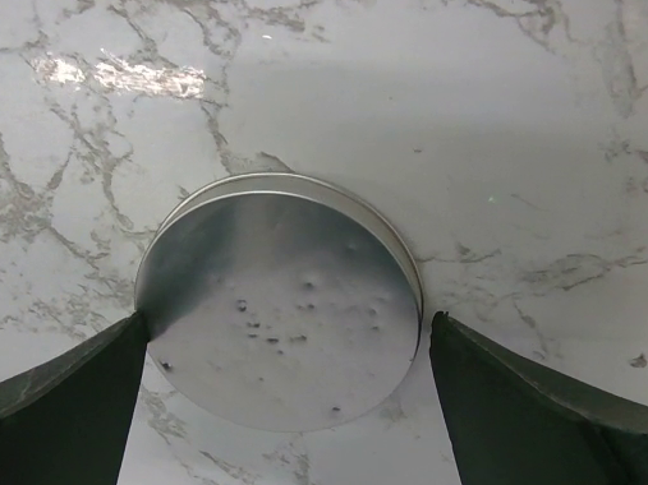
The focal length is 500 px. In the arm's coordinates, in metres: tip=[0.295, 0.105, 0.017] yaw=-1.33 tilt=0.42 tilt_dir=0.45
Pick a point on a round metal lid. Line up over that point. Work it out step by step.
Round metal lid: at (279, 295)
Spot straight below the gripper: (286, 335)
Offset right in the picture ≈ -0.002 m
Offset up in the picture ≈ 0.014 m
Picture right, in the arm's axes = (cos(yaw), sin(yaw)) = (cos(-1.33), sin(-1.33)) = (0.238, -0.971)
Picture up, in the arm's axes = (-sin(yaw), cos(yaw)) = (0.971, 0.238)
Move = offset right * picture right + offset up * picture up = -0.002 * (0.238, -0.971) + 0.014 * (0.971, 0.238) = (0.013, 0.005) m
Target = tip + move = (0.295, 0.105) + (0.013, 0.005) = (0.308, 0.110) m
Distance to move = sqrt(0.013^2 + 0.005^2) = 0.014 m
Lined up before the move (within 0.02 m)? 0.014 < 0.02, so yes
